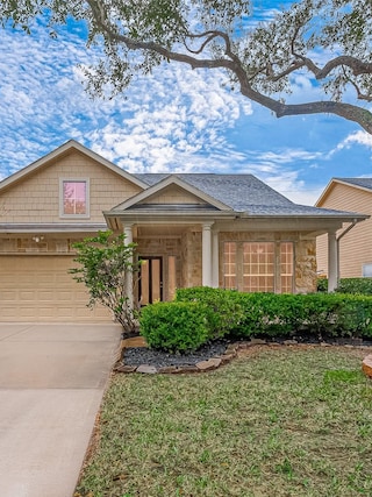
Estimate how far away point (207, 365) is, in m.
5.309
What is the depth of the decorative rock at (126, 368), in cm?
515.6
